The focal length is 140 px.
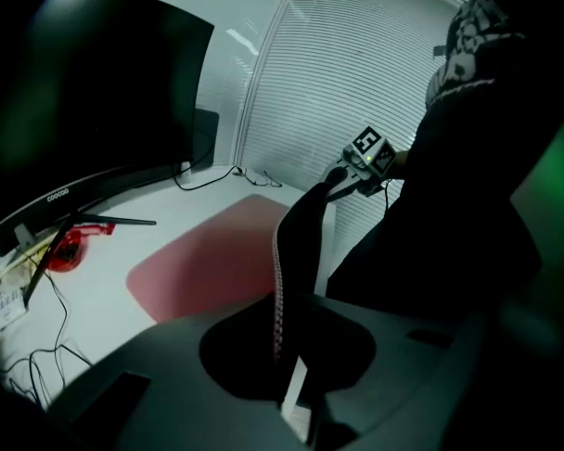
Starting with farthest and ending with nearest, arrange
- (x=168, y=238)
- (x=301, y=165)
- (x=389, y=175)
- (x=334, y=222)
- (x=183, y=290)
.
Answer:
1. (x=301, y=165)
2. (x=334, y=222)
3. (x=389, y=175)
4. (x=168, y=238)
5. (x=183, y=290)

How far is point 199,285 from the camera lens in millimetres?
179

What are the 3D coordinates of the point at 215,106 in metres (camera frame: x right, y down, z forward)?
(-0.293, -0.532, 0.472)

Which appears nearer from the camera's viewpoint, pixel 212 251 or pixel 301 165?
pixel 212 251

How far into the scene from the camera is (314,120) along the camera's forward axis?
22.71 inches

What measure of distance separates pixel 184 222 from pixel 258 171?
61.0 cm

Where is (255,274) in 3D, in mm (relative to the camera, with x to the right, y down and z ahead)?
(-44, 82, 224)

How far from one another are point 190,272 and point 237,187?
0.388 metres

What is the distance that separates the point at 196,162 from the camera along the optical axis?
0.480 m

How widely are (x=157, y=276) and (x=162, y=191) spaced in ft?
1.015

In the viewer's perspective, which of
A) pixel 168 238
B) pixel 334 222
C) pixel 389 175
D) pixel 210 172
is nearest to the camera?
pixel 168 238

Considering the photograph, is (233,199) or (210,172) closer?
(233,199)

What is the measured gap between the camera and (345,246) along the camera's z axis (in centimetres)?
81.0

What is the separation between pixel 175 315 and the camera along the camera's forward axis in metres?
0.135

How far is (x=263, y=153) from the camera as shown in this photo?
0.736 meters

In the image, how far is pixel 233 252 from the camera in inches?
9.85

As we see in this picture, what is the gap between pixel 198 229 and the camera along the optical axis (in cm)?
27.5

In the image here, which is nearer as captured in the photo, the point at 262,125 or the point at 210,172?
the point at 210,172

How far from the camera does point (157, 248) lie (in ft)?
0.670

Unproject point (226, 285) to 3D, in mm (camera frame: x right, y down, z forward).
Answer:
(-83, 91, 193)

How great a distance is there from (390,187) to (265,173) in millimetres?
666

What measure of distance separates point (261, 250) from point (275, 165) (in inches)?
23.99

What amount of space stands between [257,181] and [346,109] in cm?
54.7
